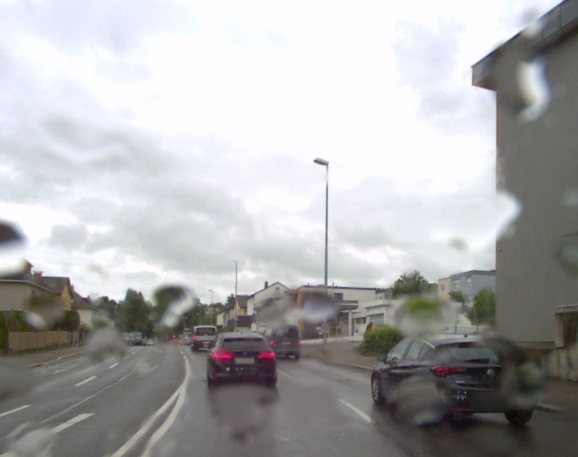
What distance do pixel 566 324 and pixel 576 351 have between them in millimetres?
771

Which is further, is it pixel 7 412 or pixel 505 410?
pixel 7 412

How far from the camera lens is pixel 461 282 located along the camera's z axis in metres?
79.5

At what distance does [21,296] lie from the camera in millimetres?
48742

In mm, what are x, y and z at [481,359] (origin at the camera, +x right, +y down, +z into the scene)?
(2732, 1858, 7150)

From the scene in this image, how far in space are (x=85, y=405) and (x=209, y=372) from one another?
331cm

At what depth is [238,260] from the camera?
6334 cm

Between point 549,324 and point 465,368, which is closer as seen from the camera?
point 465,368

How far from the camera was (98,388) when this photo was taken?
12772mm

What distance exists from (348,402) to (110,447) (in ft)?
17.7

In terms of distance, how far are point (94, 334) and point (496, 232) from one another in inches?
1875

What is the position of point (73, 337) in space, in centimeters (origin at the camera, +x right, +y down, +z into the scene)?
(-1848, 921, 4245)

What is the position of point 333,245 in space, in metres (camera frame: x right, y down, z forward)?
(2.29, 1.02, 27.29)

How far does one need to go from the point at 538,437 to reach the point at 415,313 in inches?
1800

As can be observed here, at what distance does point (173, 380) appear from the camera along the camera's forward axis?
578 inches

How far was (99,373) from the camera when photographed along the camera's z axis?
16603mm

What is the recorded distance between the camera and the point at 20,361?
2140 centimetres

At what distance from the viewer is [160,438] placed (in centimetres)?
670

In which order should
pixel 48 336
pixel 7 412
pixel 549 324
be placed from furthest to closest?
1. pixel 48 336
2. pixel 549 324
3. pixel 7 412

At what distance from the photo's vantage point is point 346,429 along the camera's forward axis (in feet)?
23.6

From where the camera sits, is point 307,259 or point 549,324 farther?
point 307,259

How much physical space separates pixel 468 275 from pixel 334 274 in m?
56.4

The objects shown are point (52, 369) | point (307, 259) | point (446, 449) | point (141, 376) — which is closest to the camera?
point (446, 449)
